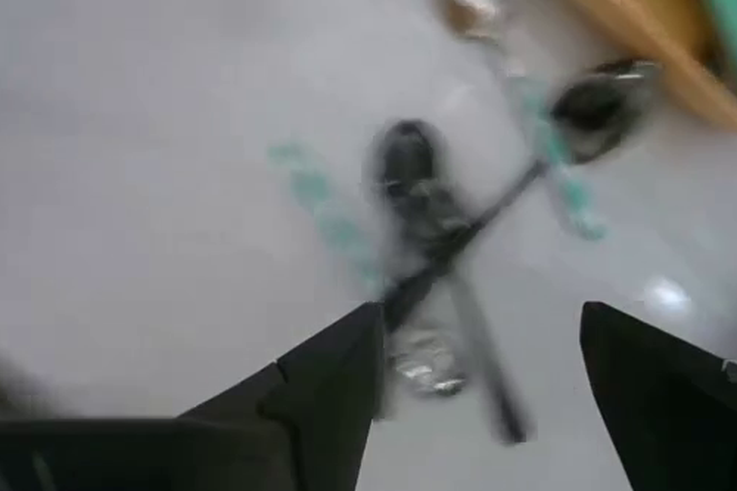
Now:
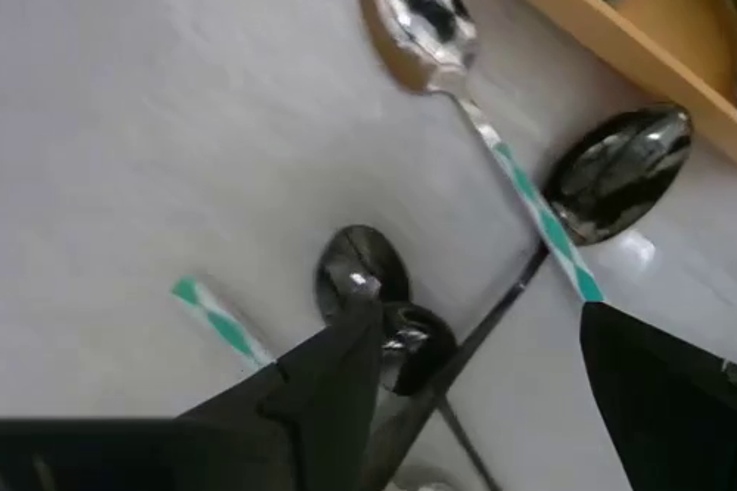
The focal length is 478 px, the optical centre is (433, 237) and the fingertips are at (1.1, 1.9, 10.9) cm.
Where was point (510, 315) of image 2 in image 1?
[508, 213]
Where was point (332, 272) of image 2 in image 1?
[383, 162]
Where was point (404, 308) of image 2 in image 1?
[429, 186]
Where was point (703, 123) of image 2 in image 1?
[673, 78]
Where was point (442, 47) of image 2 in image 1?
[487, 1]
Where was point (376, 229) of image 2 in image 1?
[420, 127]
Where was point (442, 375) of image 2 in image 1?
[453, 246]
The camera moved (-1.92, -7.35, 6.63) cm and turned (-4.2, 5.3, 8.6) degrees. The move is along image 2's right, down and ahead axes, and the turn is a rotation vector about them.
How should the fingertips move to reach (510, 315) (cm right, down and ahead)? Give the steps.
Same point in image 1: (508, 213)
Lens distortion: small
With the camera's turn undone = (508, 213) rotated by (4.2, -5.3, -8.6) degrees = (457, 171)
Shift in y = 171 - 315 = -144 px
Pixels from centre = 171 - 237 = -66 px
Depth = (focal length × move down - pixels from centre × move ahead) / shift = (478 × (-7.35) - (-66) × 6.63) / (-144) = (-3513.3 - (-437.58)) / (-144) = -3075.72 / (-144) = 21.4 cm
Right of the camera = (x - centre x) × depth / focal length = (510 - 433) × 21.4 / 478 = 3.4 cm
Down from the camera = (y - centre y) × depth / focal length = (315 - 237) × 21.4 / 478 = 3.5 cm
Offset = (right, down, depth) - fingertips = (3.4, 3.5, 21.4) - (1.1, 1.9, 10.9) = (2.3, 1.6, 10.5) cm
Between the fingers? no
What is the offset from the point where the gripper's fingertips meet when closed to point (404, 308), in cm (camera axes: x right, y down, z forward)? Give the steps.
Same point in image 1: (429, 186)
Lens distortion: small
With the camera's turn undone = (429, 186) rotated by (4.2, -5.3, -8.6) degrees = (374, 154)
Shift in y = 154 - 308 = -154 px
Pixels from centre = 154 - 237 = -83 px
Depth = (focal length × move down - pixels from centre × move ahead) / shift = (478 × (-7.35) - (-83) × 6.63) / (-154) = (-3513.3 - (-550.29)) / (-154) = -2963.01 / (-154) = 19.2 cm
Right of the camera = (x - centre x) × depth / focal length = (404 - 433) × 19.2 / 478 = -1.2 cm
Down from the camera = (y - centre y) × depth / focal length = (308 - 237) × 19.2 / 478 = 2.9 cm
Offset = (right, down, depth) - fingertips = (-1.2, 2.9, 19.2) - (1.1, 1.9, 10.9) = (-2.3, 1.0, 8.3) cm
Between the fingers? no
